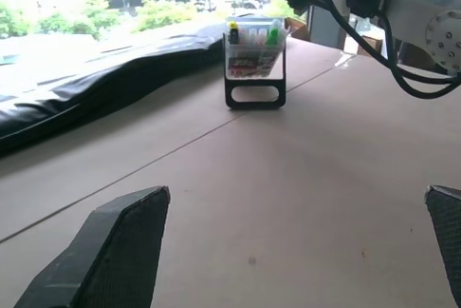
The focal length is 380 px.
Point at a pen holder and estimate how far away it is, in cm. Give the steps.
Position in the image: (245, 61)
Edge pixels: (254, 45), (254, 109)
Size in pixels = 109 - 45 = 64 px
Real size ≈ 7.7 cm
Depth = focal length × real size / size in pixels = 380 × 7.7 / 64 = 45.7 cm
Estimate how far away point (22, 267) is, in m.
0.252
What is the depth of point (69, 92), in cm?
40.2
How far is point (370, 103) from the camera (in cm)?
49.1
